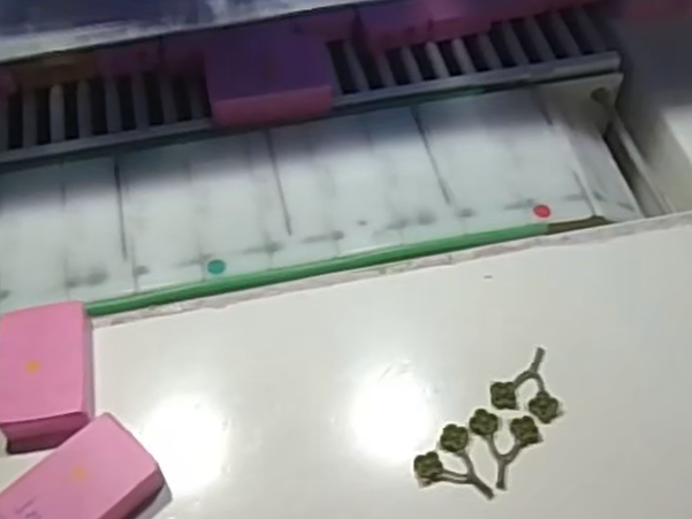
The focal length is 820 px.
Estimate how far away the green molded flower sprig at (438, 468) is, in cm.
40.1
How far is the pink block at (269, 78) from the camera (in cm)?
52.5
